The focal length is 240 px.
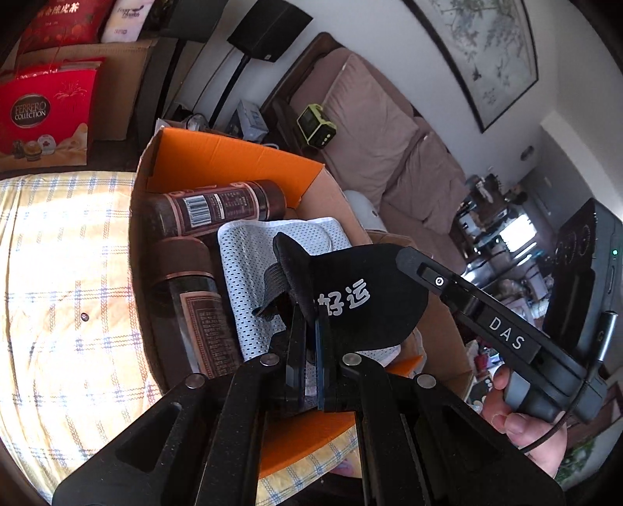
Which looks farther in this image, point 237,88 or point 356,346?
point 237,88

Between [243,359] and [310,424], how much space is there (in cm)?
7.6

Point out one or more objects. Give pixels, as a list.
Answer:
- white mesh mask [252, 250]
- yellow checked cloth [57, 272]

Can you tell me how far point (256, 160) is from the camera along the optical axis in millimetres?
279

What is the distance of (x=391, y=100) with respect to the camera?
0.828m

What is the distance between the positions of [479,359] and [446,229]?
3.680 ft

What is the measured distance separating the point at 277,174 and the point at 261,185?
0.169ft

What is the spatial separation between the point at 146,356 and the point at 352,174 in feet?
2.954

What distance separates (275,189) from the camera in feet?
0.924

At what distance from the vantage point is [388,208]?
126.5cm

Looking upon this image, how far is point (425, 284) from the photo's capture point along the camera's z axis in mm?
140

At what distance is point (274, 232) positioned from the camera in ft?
0.881

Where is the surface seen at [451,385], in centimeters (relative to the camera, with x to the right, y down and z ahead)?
(29.2, 27.7, 37.5)

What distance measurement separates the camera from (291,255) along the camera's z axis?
0.123m

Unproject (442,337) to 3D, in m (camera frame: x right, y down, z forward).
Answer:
(0.284, 0.185, 0.435)

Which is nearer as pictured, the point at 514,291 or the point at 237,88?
the point at 237,88

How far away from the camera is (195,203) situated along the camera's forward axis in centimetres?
19.8

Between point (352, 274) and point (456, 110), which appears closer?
point (352, 274)
